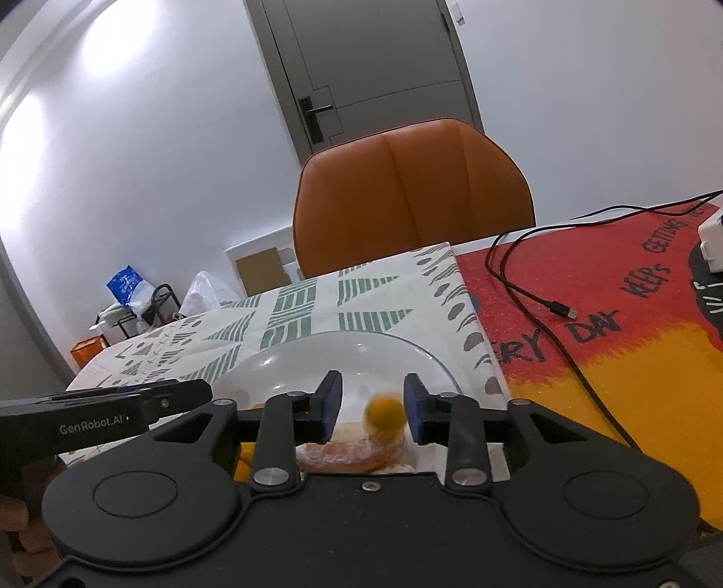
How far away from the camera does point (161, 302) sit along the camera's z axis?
5.428 ft

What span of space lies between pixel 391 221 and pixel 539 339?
473 mm

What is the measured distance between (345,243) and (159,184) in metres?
1.46

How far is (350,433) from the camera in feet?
0.63

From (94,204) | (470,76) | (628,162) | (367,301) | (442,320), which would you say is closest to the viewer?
(442,320)

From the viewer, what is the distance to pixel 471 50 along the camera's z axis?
3.702 feet

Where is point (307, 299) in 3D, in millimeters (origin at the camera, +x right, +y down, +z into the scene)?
(-79, 0, 408)

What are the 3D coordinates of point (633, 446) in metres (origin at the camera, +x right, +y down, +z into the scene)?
(0.148, 0.084, 0.134)

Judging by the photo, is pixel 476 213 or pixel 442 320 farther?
pixel 476 213

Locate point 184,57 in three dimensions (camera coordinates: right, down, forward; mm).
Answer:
(-933, -1199, 1161)

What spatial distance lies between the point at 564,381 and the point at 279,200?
157.8 cm

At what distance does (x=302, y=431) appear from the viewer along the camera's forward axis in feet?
0.30

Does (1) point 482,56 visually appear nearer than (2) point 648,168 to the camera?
No

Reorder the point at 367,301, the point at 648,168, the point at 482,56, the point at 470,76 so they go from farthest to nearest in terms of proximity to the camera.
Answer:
1. the point at 470,76
2. the point at 482,56
3. the point at 648,168
4. the point at 367,301

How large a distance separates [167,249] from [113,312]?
55.6 cm

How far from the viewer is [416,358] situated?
0.21 metres

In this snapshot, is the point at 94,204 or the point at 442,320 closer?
the point at 442,320

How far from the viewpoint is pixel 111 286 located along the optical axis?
149.1cm

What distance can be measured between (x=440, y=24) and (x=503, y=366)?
163.3 cm

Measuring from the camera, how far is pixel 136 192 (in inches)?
58.09

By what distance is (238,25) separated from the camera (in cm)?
111.7

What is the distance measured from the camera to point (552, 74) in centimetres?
70.3

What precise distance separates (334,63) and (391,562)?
5.430ft
